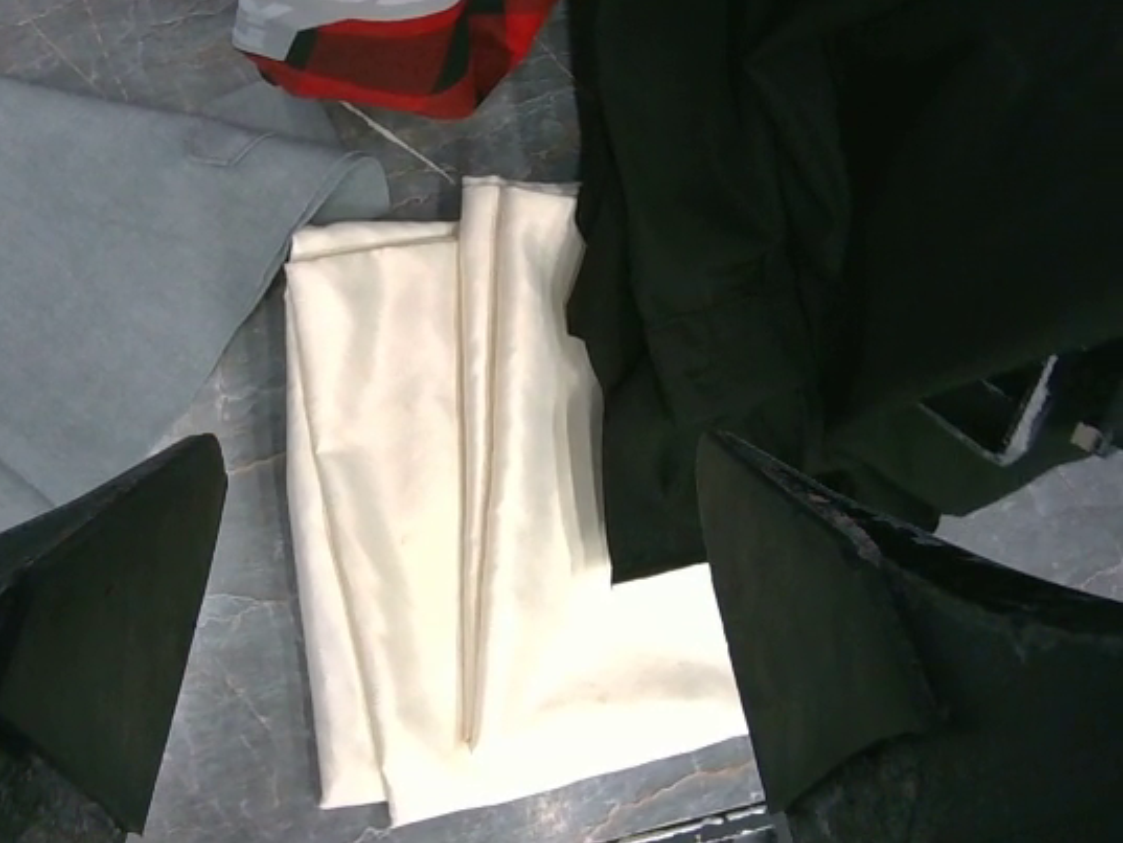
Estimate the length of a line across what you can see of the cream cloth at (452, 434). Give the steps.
True size ≈ 23.7 cm
Opposite edges: (400, 225), (541, 789)
Apparent size = √((541 − 400)² + (789 − 225)²) = 581 px
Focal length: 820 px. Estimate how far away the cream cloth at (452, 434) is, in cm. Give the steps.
Depth = focal length × true size / apparent size = 820 × 23.7 / 581 = 33.4 cm
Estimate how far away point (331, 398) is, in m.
0.316
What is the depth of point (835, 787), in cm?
9.4
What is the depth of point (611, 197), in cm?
32.5
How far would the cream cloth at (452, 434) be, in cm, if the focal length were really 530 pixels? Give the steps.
Depth = focal length × true size / apparent size = 530 × 23.7 / 581 = 21.6 cm
